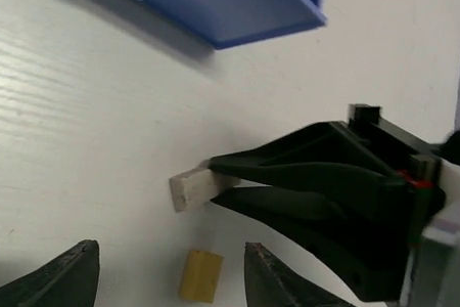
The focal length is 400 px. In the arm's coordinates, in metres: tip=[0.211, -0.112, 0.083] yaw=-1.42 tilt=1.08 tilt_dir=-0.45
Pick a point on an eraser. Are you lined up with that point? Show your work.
Eraser: at (194, 188)
Where the gripper would land, going straight down: (67, 231)
Gap right in the image ≈ 0.081 m
Gap up in the image ≈ 0.020 m
Image right, in the arm's axes = (cos(yaw), sin(yaw)) = (cos(-1.42), sin(-1.42)) = (0.150, -0.989)
Image up, in the arm's axes = (-sin(yaw), cos(yaw)) = (0.989, 0.150)
Move = gap right * image right + gap up * image up = 0.081 * (0.150, -0.989) + 0.020 * (0.989, 0.150) = (0.032, -0.077) m
Goal = tip + move = (0.211, -0.112) + (0.032, -0.077) = (0.243, -0.189) m
Length of the move = sqrt(0.032^2 + (-0.077)^2) = 0.083 m
Lined up (within 0.02 m)? 0.083 >= 0.02, so no
